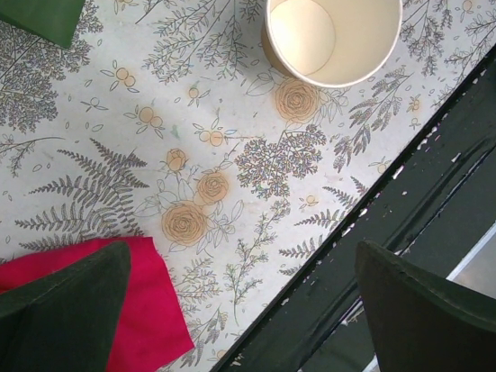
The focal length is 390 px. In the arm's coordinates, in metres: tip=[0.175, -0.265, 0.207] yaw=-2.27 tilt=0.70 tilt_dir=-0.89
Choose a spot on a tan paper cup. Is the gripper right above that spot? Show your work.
Tan paper cup: pixel (331, 13)
Spot straight below the gripper: (211, 175)
Offset right in the picture ≈ 0.097 m
Offset up in the picture ≈ 0.132 m
Picture right, in the arm's axes = (cos(yaw), sin(yaw)) = (cos(-2.27), sin(-2.27)) = (-0.644, -0.765)
Picture up, in the arm's axes = (-sin(yaw), cos(yaw)) = (0.765, -0.644)
Move = offset right × picture right + offset up × picture up = 0.097 × (-0.644, -0.765) + 0.132 × (0.765, -0.644) = (0.039, -0.159) m
New position = tip + move = (0.175, -0.265) + (0.039, -0.159) = (0.214, -0.424) m
Length of the move = √(0.039² + (-0.159)²) = 0.164 m
Lined up (within 0.02 m)? 0.164 ≥ 0.02, so no
